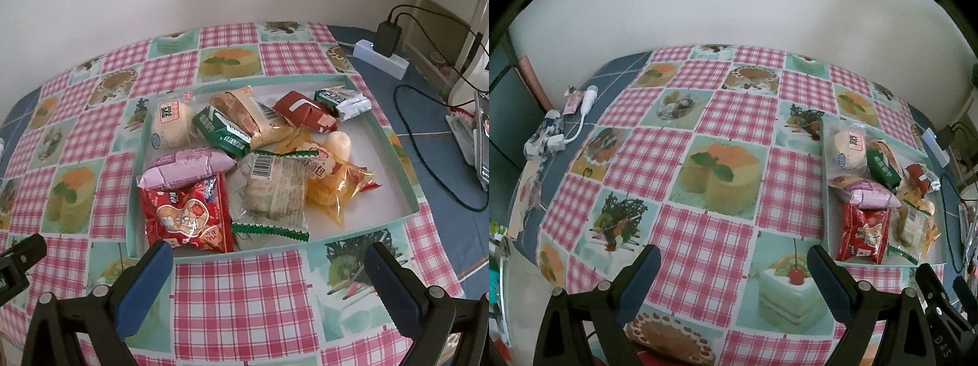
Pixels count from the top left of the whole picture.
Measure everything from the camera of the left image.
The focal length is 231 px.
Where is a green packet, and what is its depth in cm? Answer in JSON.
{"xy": [222, 132], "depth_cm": 20.9}
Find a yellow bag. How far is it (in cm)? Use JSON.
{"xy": [334, 196], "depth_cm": 19.4}
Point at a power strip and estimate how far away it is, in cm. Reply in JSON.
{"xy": [382, 60], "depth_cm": 36.4}
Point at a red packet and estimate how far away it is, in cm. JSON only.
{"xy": [188, 214], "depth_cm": 18.2}
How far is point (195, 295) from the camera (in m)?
0.180
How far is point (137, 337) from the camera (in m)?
0.148
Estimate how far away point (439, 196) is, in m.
0.234
